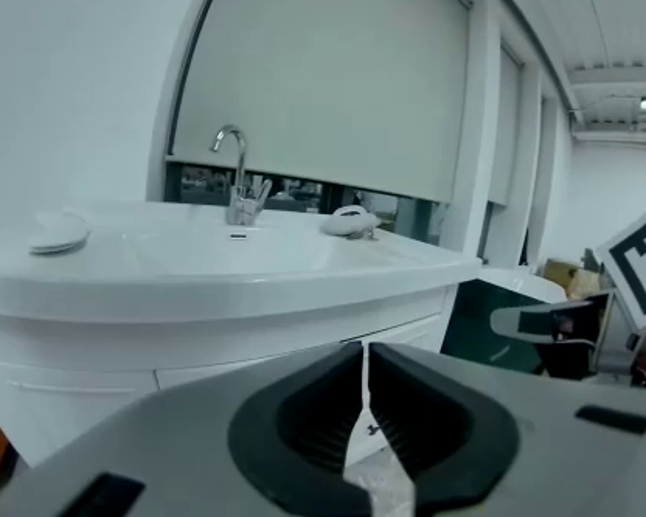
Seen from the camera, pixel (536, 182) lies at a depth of 208.6 cm.
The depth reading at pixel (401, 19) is 86.1 cm.
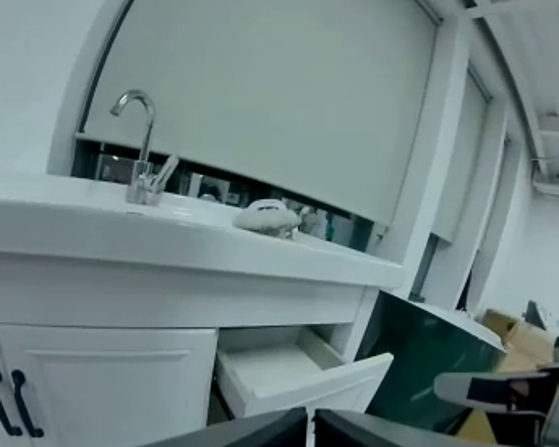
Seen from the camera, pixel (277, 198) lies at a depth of 116.4 cm.
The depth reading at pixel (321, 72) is 110.8 cm.
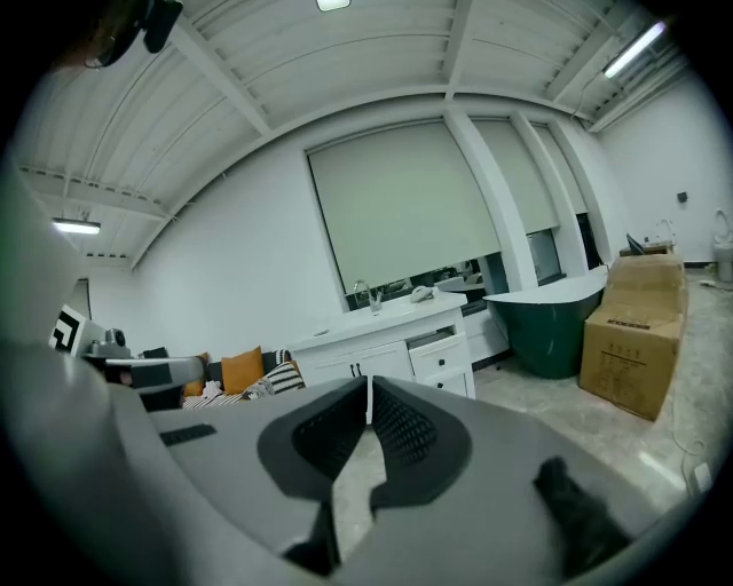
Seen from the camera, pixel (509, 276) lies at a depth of 142.6 cm.
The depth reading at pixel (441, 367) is 78.4 cm.
